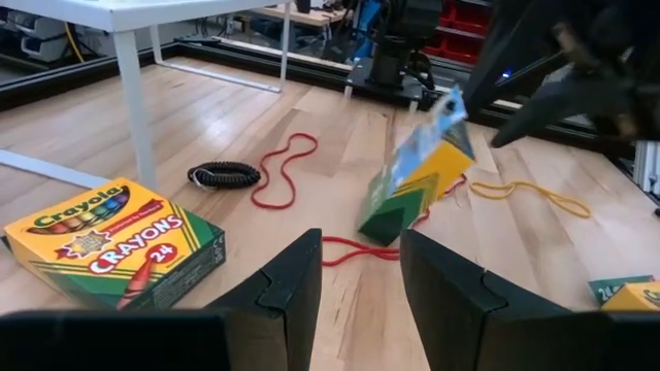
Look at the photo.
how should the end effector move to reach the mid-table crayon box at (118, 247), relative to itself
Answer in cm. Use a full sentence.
The displacement from the fingertips to the mid-table crayon box at (118, 247) in the end-effector frame is 13.0 cm left, 3.8 cm down and 6.5 cm forward.
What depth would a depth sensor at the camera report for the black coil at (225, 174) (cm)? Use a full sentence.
Measured from the camera, the black coil at (225, 174) is 29.6 cm away.
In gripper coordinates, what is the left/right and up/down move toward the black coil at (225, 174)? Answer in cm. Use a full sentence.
To center the black coil at (225, 174) on the tool axis, the gripper moves 10.6 cm left and 3.4 cm down.
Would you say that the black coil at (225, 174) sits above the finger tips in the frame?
Yes.
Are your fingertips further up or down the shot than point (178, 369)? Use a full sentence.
In the shot, the fingertips appear further up.
